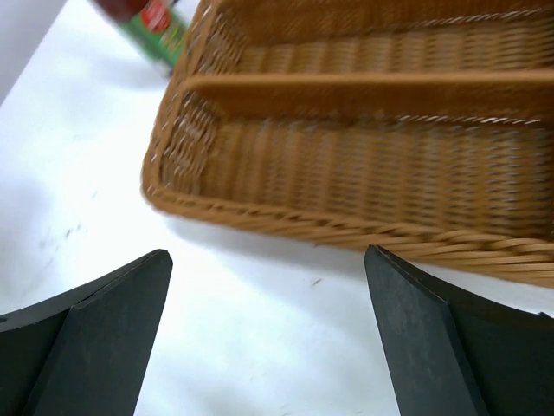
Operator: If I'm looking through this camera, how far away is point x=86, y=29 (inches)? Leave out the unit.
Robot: 18.4
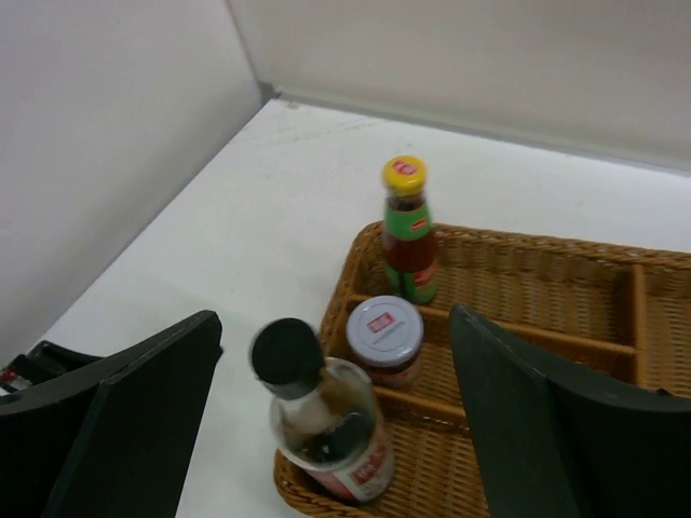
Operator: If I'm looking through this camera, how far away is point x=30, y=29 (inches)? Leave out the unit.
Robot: 19.4
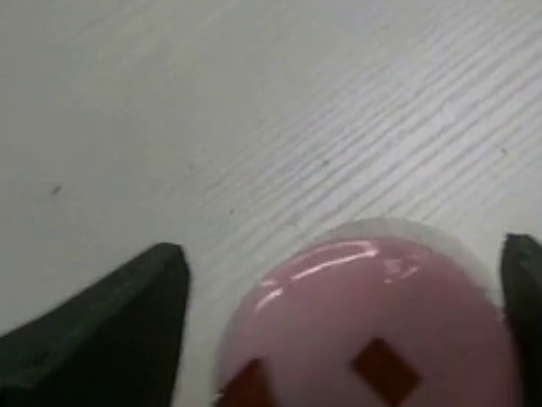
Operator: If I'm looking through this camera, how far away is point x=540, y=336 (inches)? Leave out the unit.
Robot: 4.4
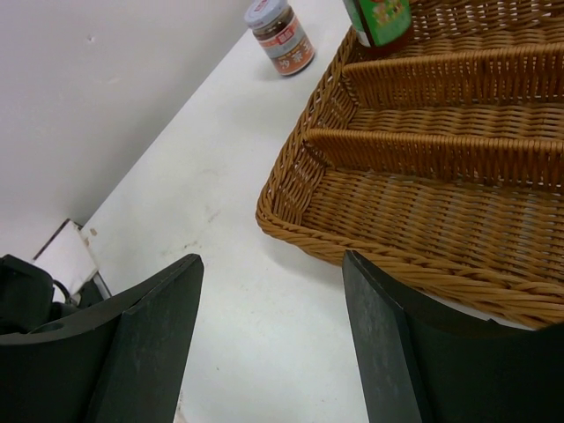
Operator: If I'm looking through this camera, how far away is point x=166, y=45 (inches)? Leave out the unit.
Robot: 25.8
